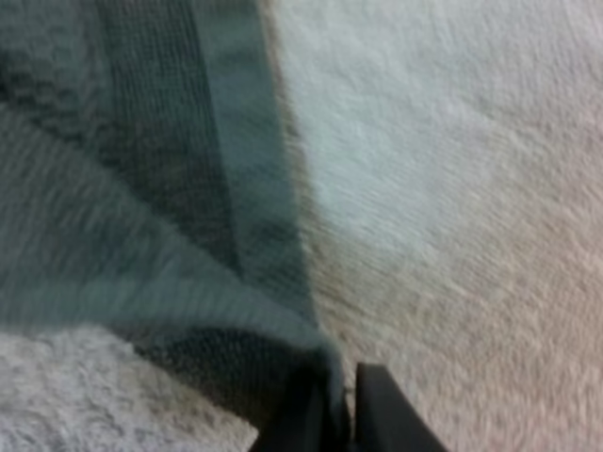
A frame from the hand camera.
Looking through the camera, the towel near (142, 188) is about 0.141 meters away.
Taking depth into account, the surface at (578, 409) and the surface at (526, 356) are 0.022 meters apart.
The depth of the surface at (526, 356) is 0.161 meters.
